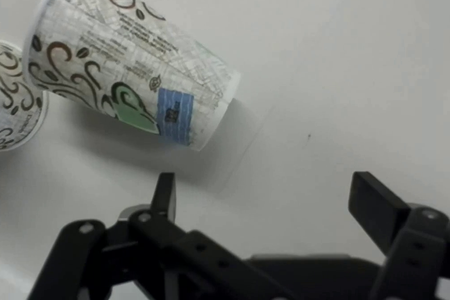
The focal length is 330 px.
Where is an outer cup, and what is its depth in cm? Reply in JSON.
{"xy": [110, 57], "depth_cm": 17.3}
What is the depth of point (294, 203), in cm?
25.7
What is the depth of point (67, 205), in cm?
27.2
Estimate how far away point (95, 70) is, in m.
0.176
